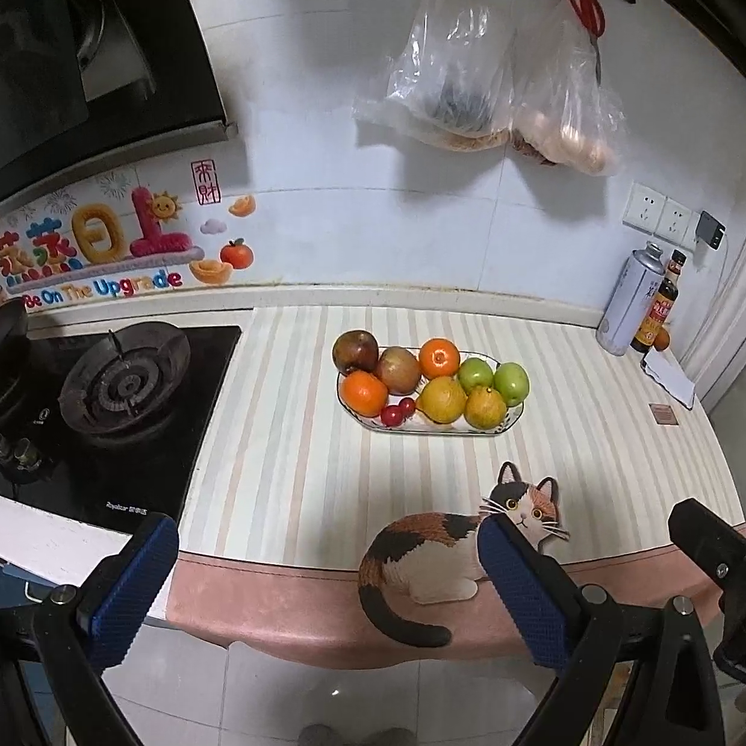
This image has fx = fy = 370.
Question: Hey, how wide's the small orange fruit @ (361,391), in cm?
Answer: roughly 6.3 centimetres

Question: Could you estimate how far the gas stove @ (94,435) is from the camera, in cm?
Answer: roughly 51.8 centimetres

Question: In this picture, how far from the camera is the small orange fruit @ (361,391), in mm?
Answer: roughly 478 millimetres

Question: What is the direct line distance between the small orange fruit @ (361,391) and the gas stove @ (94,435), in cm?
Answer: roughly 43.2 centimetres

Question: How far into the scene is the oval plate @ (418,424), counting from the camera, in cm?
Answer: roughly 50.2 centimetres

